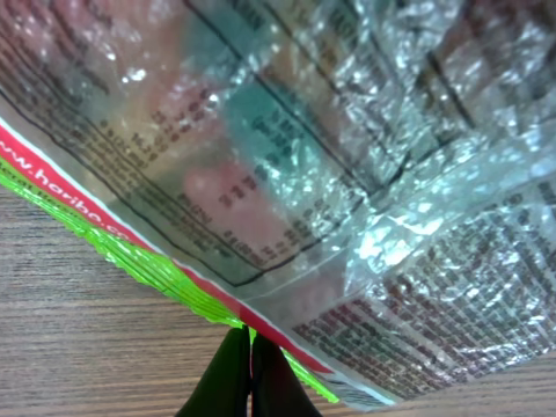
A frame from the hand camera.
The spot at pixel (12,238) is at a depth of 85 millimeters.
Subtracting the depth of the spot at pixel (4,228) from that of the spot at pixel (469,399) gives 65 millimeters.
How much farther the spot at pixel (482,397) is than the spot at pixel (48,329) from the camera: 49 millimeters.
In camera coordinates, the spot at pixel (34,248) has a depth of 87 millimeters.
